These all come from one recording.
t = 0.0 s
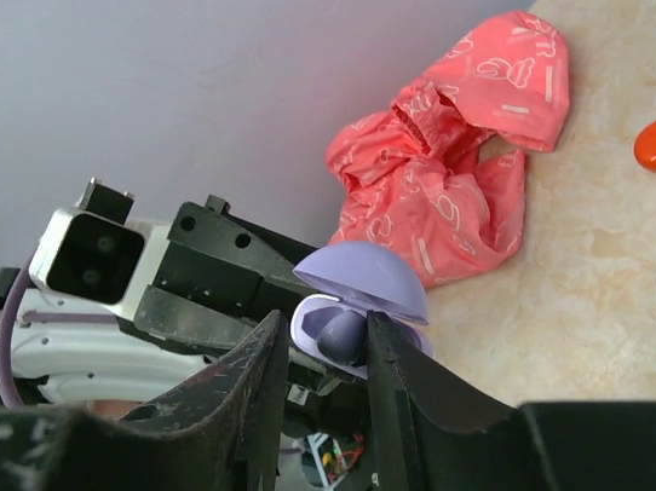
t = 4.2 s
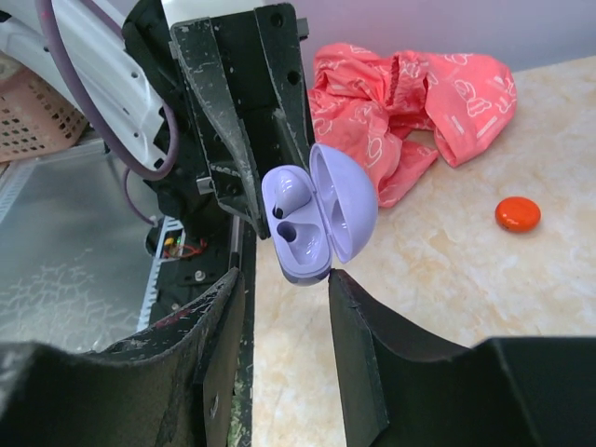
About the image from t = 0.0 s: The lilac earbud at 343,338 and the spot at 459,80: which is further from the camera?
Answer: the spot at 459,80
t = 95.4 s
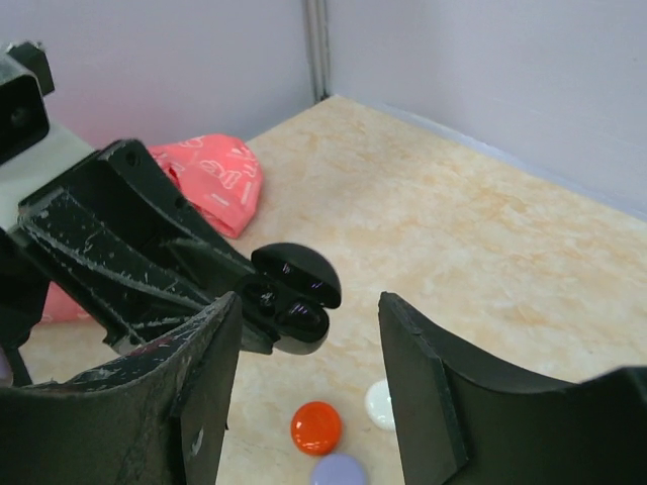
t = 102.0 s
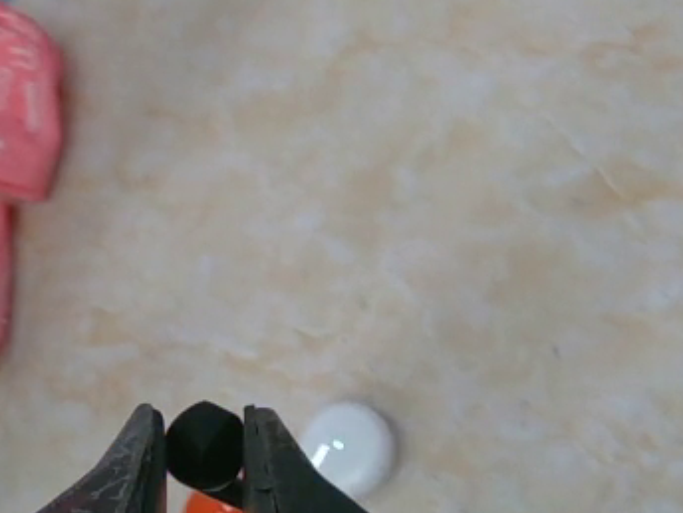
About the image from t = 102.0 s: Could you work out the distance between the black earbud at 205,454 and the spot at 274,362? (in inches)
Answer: around 12.1 inches
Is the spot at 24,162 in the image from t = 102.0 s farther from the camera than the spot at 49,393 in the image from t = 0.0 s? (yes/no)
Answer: yes
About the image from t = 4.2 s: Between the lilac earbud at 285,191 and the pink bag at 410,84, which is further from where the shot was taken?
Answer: the pink bag
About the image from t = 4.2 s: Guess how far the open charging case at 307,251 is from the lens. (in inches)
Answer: around 5.4 inches
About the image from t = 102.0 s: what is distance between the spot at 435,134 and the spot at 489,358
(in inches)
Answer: around 5.7 inches
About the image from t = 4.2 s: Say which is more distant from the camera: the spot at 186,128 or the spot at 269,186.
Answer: the spot at 186,128
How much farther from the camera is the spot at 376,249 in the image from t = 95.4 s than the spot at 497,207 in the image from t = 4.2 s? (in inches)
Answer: 3.6 inches
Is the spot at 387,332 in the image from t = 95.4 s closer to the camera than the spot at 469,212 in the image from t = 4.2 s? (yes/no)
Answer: yes
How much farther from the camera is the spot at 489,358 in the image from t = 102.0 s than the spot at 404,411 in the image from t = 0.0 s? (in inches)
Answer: 12.9 inches
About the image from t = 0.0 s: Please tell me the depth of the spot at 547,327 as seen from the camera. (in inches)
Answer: around 16.6 inches
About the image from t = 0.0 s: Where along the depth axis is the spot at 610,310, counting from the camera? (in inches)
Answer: around 15.2 inches
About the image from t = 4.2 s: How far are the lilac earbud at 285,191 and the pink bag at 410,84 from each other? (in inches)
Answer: around 16.4 inches
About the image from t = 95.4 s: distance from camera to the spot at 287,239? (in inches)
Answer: around 22.4 inches
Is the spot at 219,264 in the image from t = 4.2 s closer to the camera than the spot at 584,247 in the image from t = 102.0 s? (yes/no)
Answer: no
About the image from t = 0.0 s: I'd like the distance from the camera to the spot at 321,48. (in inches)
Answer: around 25.1 inches
